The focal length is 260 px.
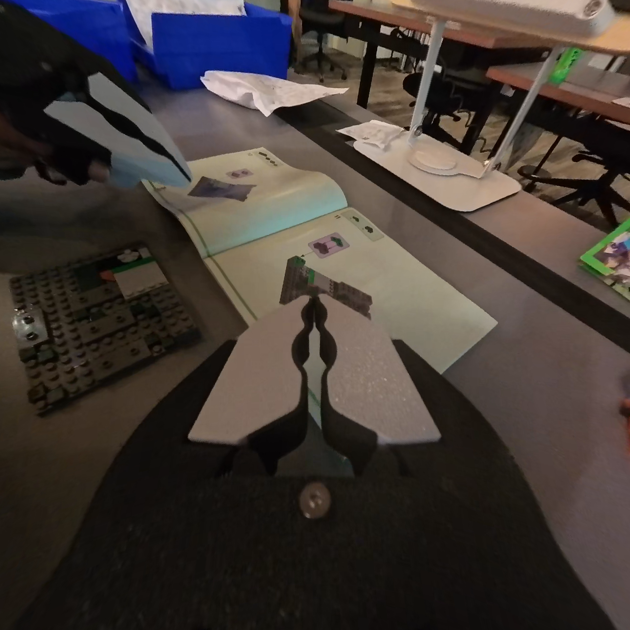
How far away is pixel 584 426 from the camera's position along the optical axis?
0.585ft

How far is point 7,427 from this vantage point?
0.15m

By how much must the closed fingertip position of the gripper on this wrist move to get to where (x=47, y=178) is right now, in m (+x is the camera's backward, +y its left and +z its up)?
(-0.106, 0.254, 0.121)

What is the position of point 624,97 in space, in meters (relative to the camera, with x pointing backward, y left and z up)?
(-1.008, -1.180, 0.830)

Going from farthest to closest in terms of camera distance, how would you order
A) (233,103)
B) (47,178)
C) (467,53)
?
1. (467,53)
2. (233,103)
3. (47,178)

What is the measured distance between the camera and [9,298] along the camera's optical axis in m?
0.20

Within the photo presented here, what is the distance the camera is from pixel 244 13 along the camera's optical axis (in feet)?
2.04

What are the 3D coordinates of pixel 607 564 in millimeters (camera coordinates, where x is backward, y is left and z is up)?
(-134, -149, -127)

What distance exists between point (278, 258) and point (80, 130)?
0.17 meters

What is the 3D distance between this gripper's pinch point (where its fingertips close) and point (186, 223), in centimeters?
16.7

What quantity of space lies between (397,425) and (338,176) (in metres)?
0.37

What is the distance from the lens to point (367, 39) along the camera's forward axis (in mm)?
1701

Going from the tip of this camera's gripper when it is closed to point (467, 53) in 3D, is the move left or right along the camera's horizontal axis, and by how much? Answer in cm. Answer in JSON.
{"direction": "right", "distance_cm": 73.7}

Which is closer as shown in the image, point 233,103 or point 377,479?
point 377,479

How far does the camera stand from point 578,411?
0.605ft

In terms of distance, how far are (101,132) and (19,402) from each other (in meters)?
0.19

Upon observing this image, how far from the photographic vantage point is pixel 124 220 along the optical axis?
265mm

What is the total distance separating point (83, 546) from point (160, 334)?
0.16 meters

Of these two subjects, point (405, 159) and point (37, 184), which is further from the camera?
point (405, 159)

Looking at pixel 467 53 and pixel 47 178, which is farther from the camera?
pixel 467 53

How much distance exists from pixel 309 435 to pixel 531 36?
42.7 centimetres

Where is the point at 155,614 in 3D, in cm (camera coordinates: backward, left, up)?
(-3.8, 2.3, -4.3)

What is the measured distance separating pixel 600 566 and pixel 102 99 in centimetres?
42.9

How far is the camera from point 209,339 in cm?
19.3

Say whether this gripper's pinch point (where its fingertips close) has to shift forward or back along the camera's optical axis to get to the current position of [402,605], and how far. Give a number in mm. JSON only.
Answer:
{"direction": "back", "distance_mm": 106}

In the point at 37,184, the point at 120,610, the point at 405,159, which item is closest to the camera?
the point at 120,610

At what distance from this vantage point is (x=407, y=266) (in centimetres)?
25.8
